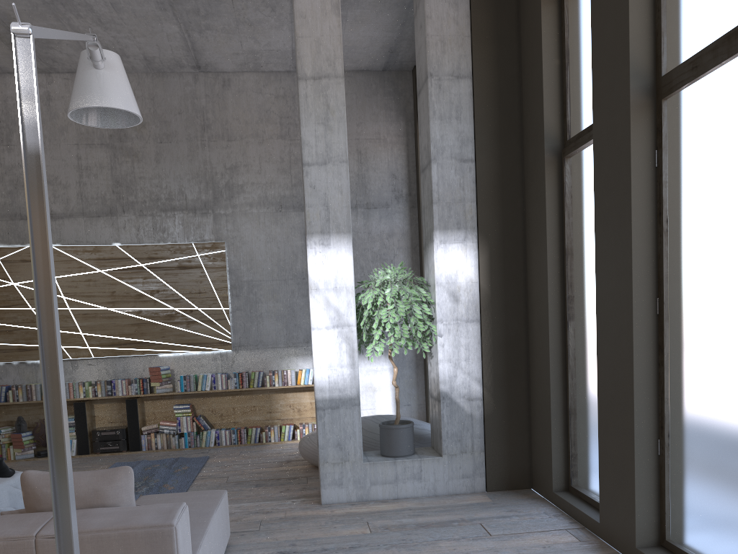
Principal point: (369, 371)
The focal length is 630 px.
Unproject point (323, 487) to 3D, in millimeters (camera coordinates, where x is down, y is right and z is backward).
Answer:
(1059, -413, -5791)

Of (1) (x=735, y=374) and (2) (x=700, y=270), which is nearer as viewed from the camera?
(1) (x=735, y=374)

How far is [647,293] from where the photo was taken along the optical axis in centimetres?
401

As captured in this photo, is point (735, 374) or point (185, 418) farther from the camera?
point (185, 418)

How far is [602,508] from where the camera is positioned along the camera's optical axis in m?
4.57

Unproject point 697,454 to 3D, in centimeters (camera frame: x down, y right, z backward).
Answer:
(49, 195, -376)

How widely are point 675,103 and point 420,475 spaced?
358 cm

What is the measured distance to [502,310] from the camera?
19.1ft

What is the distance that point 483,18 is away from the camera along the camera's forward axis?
560 cm

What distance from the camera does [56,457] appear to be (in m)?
2.24

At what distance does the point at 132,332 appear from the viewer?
869cm

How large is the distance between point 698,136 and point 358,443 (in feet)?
11.7

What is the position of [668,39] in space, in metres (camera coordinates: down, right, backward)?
(-2.00, 1.80, -3.81)

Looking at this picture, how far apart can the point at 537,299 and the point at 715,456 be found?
2344mm

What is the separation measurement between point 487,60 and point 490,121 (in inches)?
20.9

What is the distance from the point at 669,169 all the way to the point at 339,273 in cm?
278

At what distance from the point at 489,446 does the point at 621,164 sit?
2.81 metres

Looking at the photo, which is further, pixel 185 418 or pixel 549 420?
pixel 185 418

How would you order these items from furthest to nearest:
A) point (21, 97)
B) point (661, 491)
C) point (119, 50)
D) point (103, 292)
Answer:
point (103, 292) > point (119, 50) > point (661, 491) > point (21, 97)

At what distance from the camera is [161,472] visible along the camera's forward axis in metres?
7.28

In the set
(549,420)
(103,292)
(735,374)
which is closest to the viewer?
(735,374)

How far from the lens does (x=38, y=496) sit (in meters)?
3.18

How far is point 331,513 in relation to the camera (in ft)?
18.2
